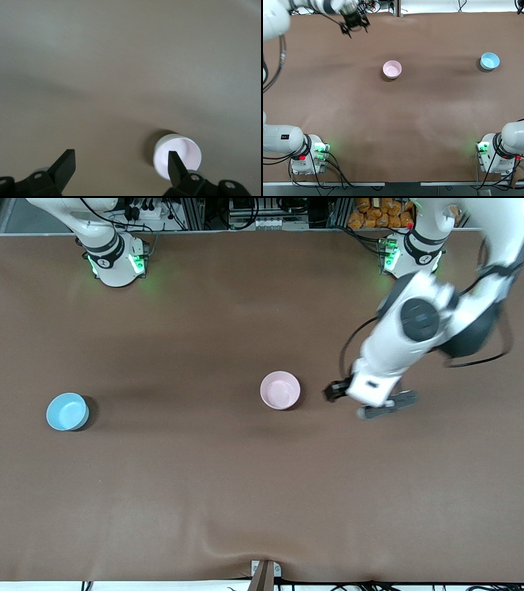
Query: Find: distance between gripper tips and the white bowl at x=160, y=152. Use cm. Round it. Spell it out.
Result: twenty-six centimetres
